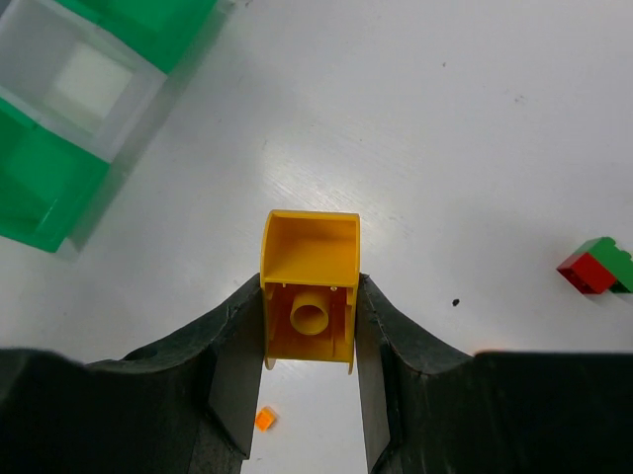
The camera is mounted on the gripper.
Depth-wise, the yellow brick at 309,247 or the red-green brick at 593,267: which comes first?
yellow brick
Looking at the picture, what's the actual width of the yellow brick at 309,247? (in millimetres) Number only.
32
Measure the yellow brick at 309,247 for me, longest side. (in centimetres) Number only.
5.2
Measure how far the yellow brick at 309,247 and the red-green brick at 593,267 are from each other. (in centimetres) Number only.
29.5
